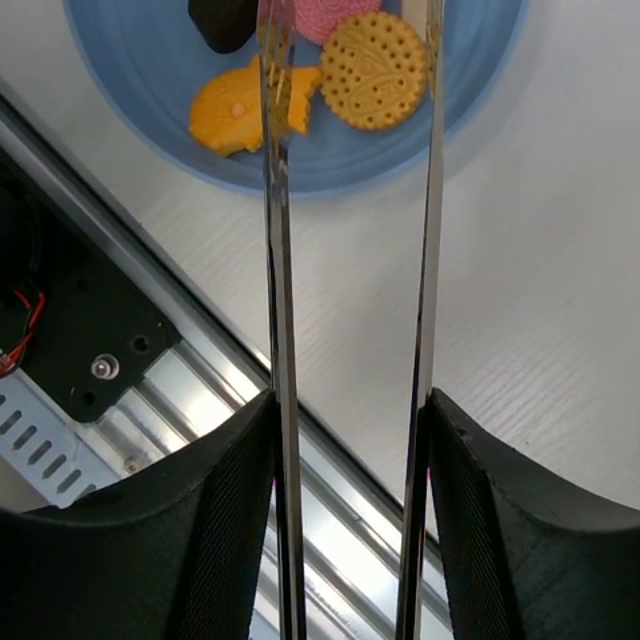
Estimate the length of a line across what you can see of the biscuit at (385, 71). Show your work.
True size ≈ 4.4 cm
Opposite edges: (323, 71), (426, 71)
Size in pixels = 426 − 323 = 103 px
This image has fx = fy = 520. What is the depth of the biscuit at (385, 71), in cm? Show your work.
Depth = focal length × true size / size in pixels = 520 × 4.4 / 103 = 22.2 cm
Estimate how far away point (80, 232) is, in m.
0.255
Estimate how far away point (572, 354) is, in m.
0.255
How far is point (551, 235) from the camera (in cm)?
24.7
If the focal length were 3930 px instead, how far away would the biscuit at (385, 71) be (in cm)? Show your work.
Depth = focal length × true size / size in pixels = 3930 × 4.4 / 103 = 167.9 cm
